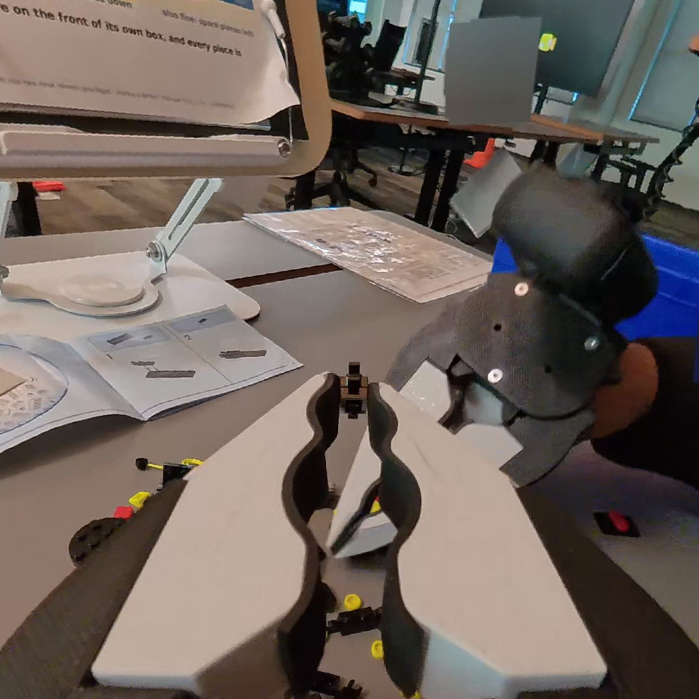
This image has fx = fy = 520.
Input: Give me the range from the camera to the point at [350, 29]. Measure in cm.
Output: Depth: 245 cm.
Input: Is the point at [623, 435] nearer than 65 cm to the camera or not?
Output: yes
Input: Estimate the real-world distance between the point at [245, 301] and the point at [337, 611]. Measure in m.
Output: About 0.33 m, straight-line.
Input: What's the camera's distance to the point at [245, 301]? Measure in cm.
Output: Looks like 49 cm.
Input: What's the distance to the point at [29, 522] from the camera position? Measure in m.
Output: 0.24 m.
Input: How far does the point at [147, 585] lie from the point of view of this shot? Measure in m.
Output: Its depth is about 0.07 m.
